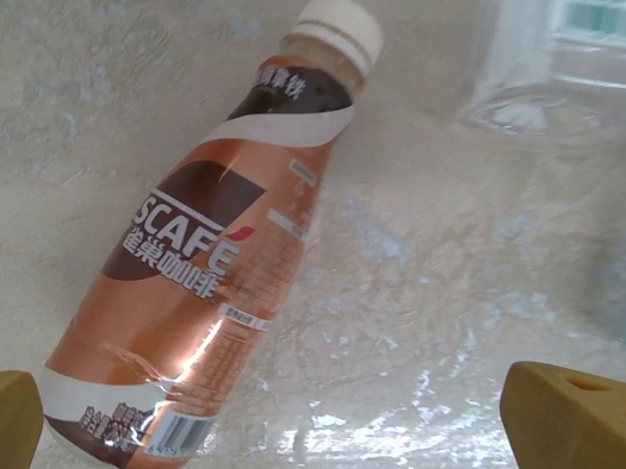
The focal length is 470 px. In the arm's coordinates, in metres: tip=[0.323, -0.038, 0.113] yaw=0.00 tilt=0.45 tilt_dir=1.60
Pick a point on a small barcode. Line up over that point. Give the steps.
Small barcode: at (180, 433)
Spot straight below the gripper: (267, 327)
Gap right in the image ≈ -0.025 m
Gap up in the image ≈ -0.030 m
Image right, in the arm's axes = (cos(yaw), sin(yaw)) = (cos(0.00), sin(0.00)) = (1.000, 0.000)
Image up, in the arm's axes = (-sin(yaw), cos(yaw)) = (0.000, 1.000)
Move = gap right × image right + gap up × image up = -0.025 × (1.000, 0.000) + (-0.030) × (0.000, 1.000) = (-0.025, -0.030) m
New position = tip + move = (0.323, -0.038) + (-0.025, -0.030) = (0.298, -0.068) m
Length of the move = √((-0.025)² + (-0.030)²) = 0.039 m
Lined up before moving (within 0.02 m)? 0.039 ≥ 0.02, so no
